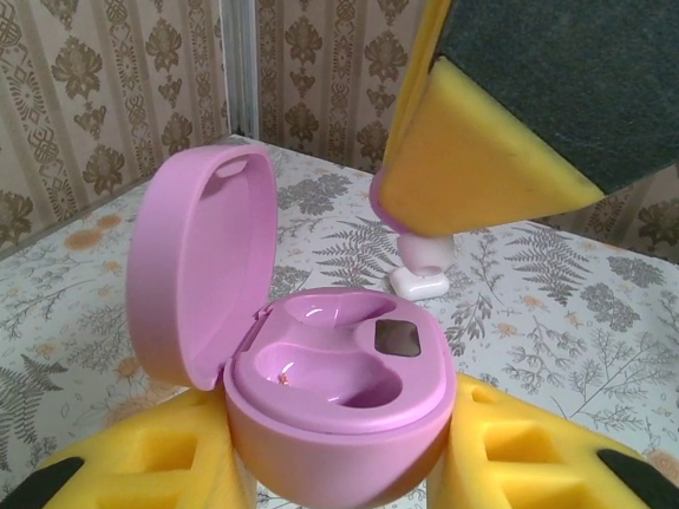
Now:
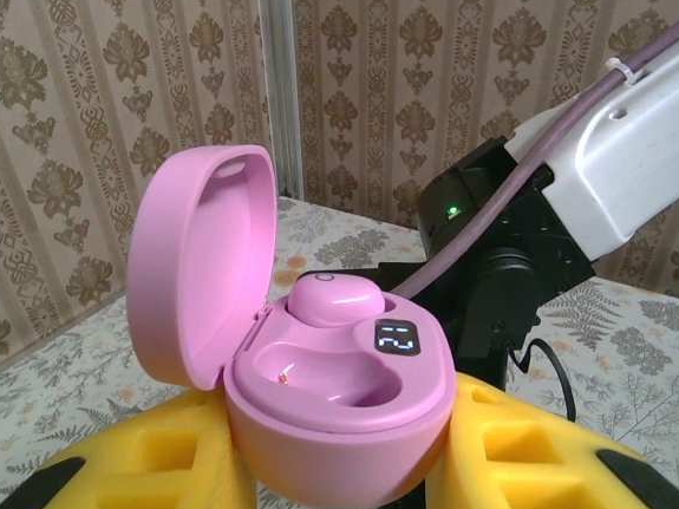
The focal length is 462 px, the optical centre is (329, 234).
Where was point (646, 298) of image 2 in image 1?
[614, 254]
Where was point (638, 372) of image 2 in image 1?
[608, 329]
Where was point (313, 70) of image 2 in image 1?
out of view
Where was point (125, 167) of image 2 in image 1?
[46, 83]
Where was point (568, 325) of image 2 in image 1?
[539, 279]
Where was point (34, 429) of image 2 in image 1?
out of view
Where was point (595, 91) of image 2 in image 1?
moved
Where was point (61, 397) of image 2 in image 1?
out of view
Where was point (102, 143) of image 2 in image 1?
[13, 50]
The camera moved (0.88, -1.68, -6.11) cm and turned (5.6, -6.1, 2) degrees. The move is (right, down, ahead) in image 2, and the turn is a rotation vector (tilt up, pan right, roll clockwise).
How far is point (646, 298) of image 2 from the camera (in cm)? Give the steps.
Match in image 1: (614, 254)
Lens distortion: small
With the camera's turn undone = (614, 254) rotated by (-5.6, 6.1, -2) degrees = (691, 291)
Disparity in x = 691 - 646 = 45 px
Pixels from centre = 691 - 329 = 362 px
Depth = (focal length * move right - pixels from centre * move ahead) / disparity = (462 * 0.88 - 362 * (-6.11)) / 45 = (406.56 - (-2211.82)) / 45 = 2618.38 / 45 = 58.2 cm
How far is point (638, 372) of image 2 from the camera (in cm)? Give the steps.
Match in image 1: (608, 329)
Lens distortion: small
With the camera's turn undone = (608, 329) rotated by (-5.6, 6.1, -2) degrees = (693, 375)
Disparity in x = 693 - 638 = 55 px
Pixels from centre = 693 - 329 = 364 px
Depth = (focal length * move right - pixels from centre * move ahead) / disparity = (462 * 0.88 - 364 * (-6.11)) / 55 = (406.56 - (-2224.04)) / 55 = 2630.6 / 55 = 47.8 cm
